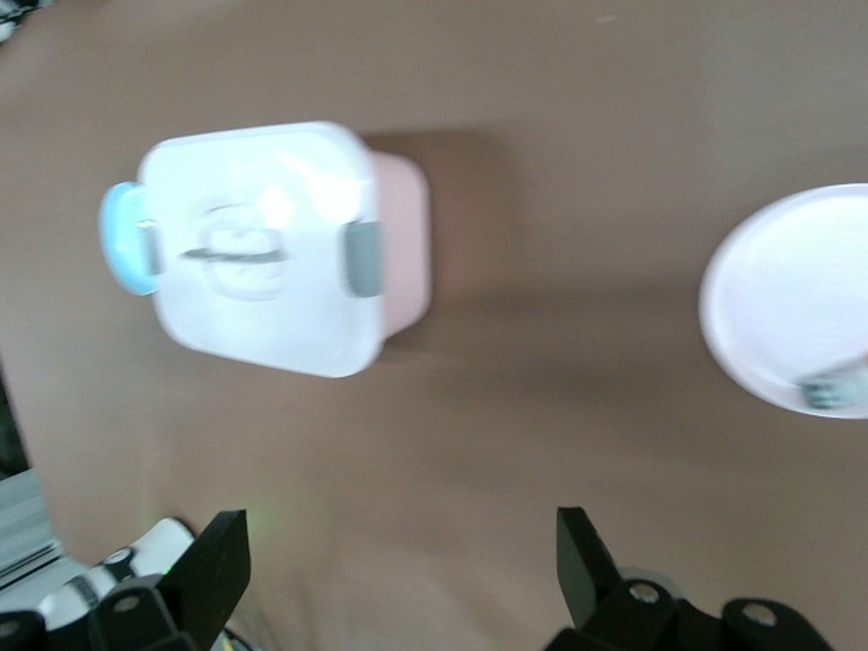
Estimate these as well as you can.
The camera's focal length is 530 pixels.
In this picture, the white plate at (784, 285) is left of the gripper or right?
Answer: Pretty sure it's right.
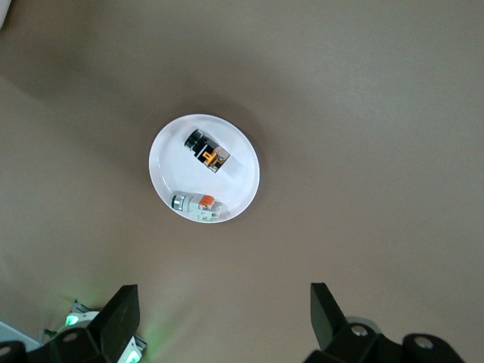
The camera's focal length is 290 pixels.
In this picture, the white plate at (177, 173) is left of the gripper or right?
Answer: Pretty sure it's left.
